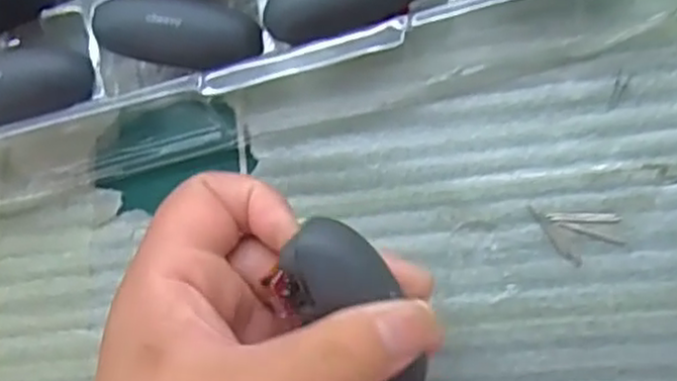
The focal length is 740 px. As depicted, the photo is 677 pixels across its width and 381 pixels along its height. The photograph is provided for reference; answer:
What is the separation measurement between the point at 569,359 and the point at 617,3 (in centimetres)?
13.4

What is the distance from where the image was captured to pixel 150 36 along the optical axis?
281 mm

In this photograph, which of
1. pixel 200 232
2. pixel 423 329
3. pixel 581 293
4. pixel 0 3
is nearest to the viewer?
pixel 423 329

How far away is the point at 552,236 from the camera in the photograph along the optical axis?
0.906 ft

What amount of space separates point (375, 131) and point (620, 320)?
0.116 meters

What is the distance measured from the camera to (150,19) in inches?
10.91

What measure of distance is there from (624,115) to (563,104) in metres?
0.023

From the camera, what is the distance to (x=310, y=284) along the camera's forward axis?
221 mm

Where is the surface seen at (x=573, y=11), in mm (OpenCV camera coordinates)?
(91, -69, 282)

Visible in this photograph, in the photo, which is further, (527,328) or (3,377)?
(3,377)

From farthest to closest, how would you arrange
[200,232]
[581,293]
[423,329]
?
[581,293], [200,232], [423,329]

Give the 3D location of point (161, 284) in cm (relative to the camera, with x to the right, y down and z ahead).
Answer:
(-5.3, 2.8, 22.4)

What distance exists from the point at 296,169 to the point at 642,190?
0.433ft

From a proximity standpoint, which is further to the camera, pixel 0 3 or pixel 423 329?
pixel 0 3

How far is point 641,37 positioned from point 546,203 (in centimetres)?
7.3

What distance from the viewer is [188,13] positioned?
0.277 meters

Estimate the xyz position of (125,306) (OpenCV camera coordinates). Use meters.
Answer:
(-0.063, 0.034, 0.223)

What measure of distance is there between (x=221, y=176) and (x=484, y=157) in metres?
0.102

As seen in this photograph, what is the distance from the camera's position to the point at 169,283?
0.733 ft

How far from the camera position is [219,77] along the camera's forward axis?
0.905 ft

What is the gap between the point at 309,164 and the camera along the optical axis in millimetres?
296

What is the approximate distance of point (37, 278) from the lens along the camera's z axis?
0.319 metres

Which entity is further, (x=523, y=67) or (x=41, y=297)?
(x=41, y=297)
